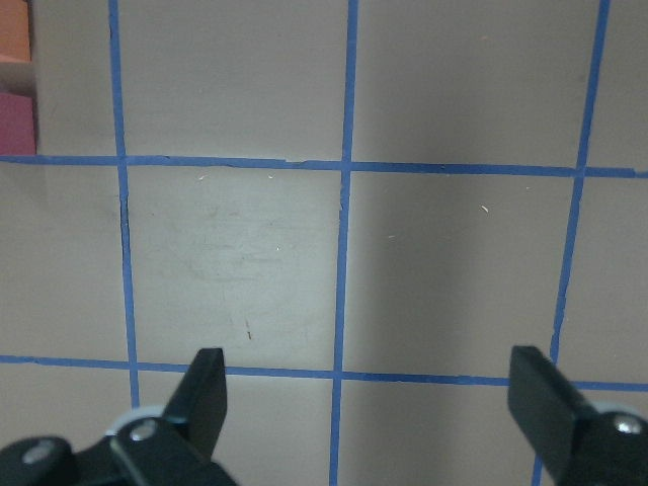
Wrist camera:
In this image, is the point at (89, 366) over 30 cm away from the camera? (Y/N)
Y

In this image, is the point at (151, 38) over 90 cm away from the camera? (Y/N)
N

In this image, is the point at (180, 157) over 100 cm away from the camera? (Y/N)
N

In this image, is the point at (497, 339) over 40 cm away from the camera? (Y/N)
Y

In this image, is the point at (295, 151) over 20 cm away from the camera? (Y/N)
Y

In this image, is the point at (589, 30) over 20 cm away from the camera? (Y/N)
Y

